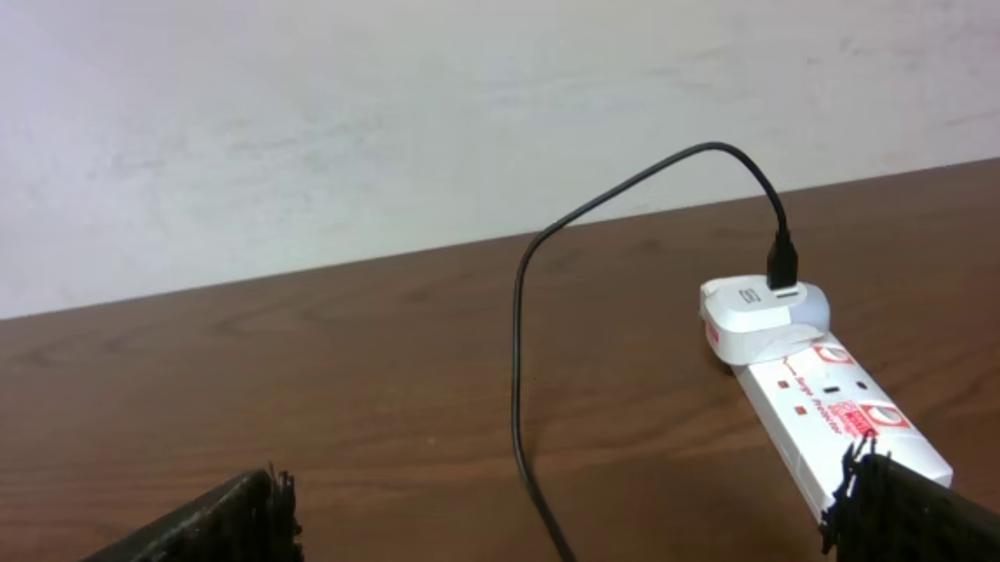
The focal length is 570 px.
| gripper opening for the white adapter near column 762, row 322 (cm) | 7.4 |
